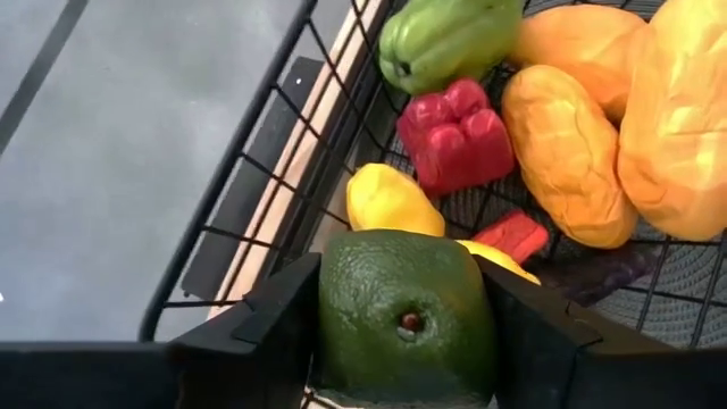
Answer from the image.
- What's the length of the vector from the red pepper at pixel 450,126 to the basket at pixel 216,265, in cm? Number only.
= 17.6
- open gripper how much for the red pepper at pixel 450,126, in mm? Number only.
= 53
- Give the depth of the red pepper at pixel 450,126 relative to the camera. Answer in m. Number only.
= 0.183
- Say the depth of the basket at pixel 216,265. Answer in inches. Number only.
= 9.8
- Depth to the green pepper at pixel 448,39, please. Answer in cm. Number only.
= 18.1
